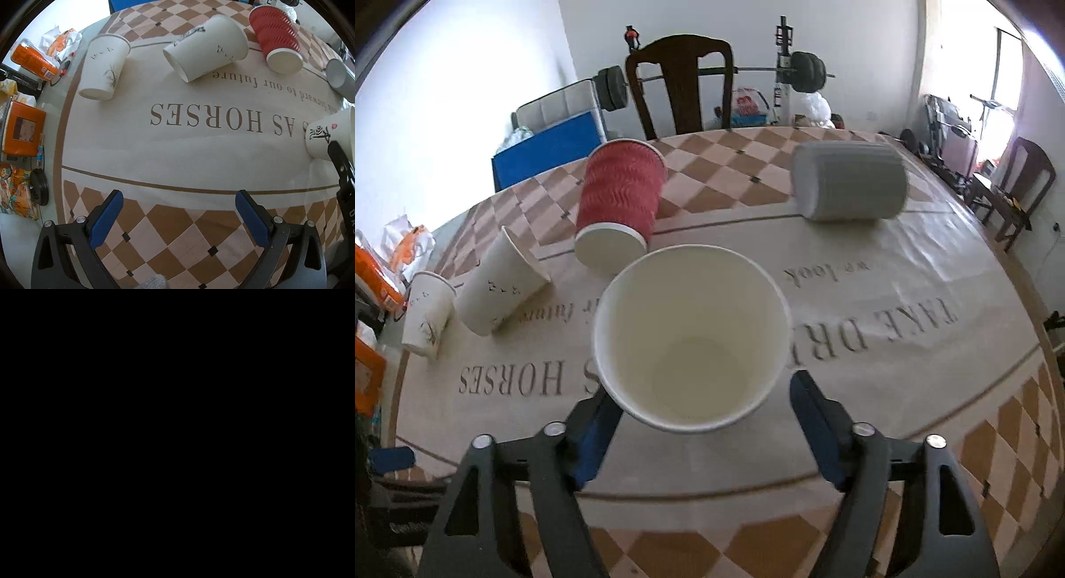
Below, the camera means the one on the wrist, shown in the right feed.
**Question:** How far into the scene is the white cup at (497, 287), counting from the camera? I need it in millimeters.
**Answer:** 183 mm.

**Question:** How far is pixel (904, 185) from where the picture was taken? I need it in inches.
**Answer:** 7.6 in.

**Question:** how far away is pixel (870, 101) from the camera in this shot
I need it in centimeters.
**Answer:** 167.3 cm.

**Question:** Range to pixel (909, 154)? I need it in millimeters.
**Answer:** 366 mm.

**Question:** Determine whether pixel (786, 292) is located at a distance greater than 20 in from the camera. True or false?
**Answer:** False.

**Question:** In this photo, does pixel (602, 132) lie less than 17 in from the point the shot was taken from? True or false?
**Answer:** False.

